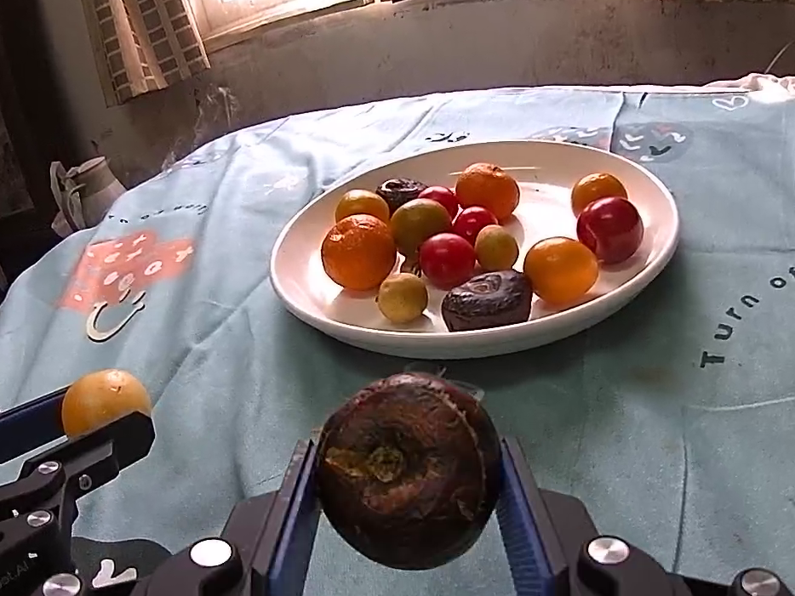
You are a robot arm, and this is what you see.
Is it untrue that the yellow-orange citrus fruit seen at [106, 402] is not left of the dark purple-brown wrinkled fruit seen at [408, 483]? yes
Would the yellow-orange citrus fruit seen at [106, 402] appear on the left or right if this photo were shown unmirrored? left
For a time-of-flight sensor at the lens, would the yellow-orange citrus fruit seen at [106, 402] or the dark purple-brown wrinkled fruit seen at [408, 483] return its echo earlier? Answer the dark purple-brown wrinkled fruit seen at [408, 483] or the yellow-orange citrus fruit seen at [106, 402]. the dark purple-brown wrinkled fruit
In a depth map from this camera where larger values mean farther, would the dark purple-brown wrinkled fruit seen at [408, 483] have a smaller value than the yellow-orange citrus fruit seen at [106, 402]? yes
